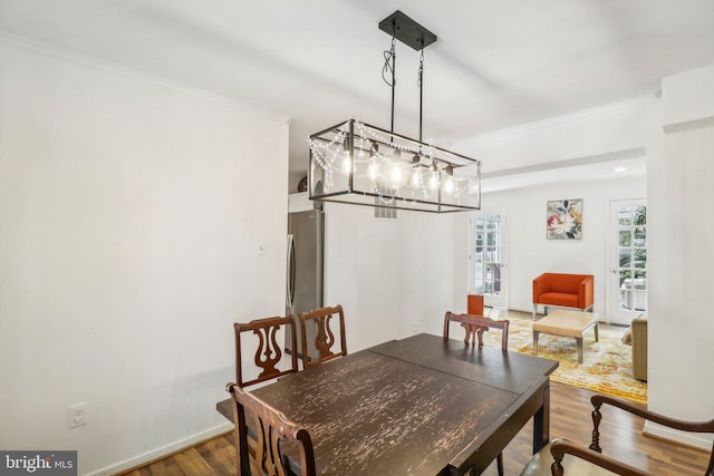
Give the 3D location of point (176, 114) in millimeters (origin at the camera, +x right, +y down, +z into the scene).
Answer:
(-1259, -865, 2400)

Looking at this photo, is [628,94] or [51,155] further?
[628,94]

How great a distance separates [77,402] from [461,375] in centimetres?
220

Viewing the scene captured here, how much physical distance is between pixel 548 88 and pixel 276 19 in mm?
1916

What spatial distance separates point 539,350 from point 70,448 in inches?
185

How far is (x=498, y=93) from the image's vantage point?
2521 millimetres

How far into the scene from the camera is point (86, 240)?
2.04 metres

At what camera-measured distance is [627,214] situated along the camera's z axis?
228 inches

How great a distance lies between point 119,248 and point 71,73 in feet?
3.47

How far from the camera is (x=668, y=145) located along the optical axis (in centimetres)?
244

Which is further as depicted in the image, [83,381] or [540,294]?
[540,294]

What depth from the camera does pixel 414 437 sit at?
1206mm

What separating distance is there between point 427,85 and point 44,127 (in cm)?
235

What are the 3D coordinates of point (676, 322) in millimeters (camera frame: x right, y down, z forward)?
(2229, 591, 2396)

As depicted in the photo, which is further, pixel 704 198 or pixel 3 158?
pixel 704 198

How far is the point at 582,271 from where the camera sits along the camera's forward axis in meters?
6.16

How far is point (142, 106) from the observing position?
226 cm

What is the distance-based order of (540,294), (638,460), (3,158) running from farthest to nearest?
1. (540,294)
2. (638,460)
3. (3,158)

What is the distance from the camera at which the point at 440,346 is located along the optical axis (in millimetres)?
2268

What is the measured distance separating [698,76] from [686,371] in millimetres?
1959

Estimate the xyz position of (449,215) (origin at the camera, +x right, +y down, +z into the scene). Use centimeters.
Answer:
(110, -27, 411)

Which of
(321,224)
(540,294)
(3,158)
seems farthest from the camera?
(540,294)

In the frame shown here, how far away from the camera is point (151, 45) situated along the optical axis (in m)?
1.94
